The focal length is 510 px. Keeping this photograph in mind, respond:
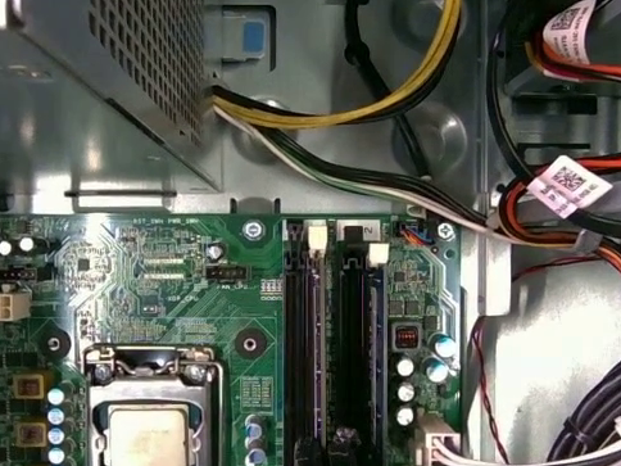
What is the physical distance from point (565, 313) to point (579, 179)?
0.371 ft

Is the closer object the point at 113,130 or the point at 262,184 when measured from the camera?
the point at 113,130

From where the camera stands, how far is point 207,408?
0.19m

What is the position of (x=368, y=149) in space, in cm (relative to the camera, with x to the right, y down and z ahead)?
(2.3, -3.3, 20.6)

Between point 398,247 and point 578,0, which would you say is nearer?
point 578,0

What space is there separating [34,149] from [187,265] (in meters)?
0.09

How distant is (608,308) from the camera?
214mm

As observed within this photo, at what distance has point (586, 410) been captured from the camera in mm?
151

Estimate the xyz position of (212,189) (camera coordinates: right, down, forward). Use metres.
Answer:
(-0.036, -0.016, 0.189)

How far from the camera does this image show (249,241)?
0.635 feet

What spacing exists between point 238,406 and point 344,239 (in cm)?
7.6

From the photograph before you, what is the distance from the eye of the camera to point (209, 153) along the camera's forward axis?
0.567ft

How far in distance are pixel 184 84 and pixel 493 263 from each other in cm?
13.4

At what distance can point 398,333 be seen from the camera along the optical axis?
7.35 inches

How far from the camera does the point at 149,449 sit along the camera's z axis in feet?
0.60

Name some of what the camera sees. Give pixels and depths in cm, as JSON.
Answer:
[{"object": "socket", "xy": [148, 440], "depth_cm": 18.3}]

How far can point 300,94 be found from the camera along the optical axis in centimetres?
20.7

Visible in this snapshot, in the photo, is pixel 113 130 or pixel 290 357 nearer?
pixel 113 130
